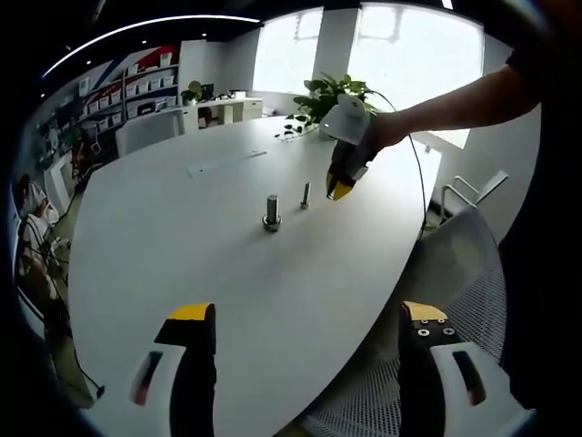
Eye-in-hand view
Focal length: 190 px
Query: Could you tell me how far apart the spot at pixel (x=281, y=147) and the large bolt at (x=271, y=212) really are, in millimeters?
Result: Approximately 495 millimeters.
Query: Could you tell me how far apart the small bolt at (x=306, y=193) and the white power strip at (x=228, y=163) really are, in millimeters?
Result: Approximately 329 millimeters.
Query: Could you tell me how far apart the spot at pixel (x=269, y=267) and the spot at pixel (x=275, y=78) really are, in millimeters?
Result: Approximately 3904 millimeters.
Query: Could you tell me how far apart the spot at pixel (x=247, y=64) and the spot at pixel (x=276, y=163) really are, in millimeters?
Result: Approximately 4333 millimeters.
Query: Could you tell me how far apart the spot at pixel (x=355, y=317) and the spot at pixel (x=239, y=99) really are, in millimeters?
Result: Approximately 3658 millimeters.
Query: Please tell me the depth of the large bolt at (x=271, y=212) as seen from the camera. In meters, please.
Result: Approximately 0.333 meters.
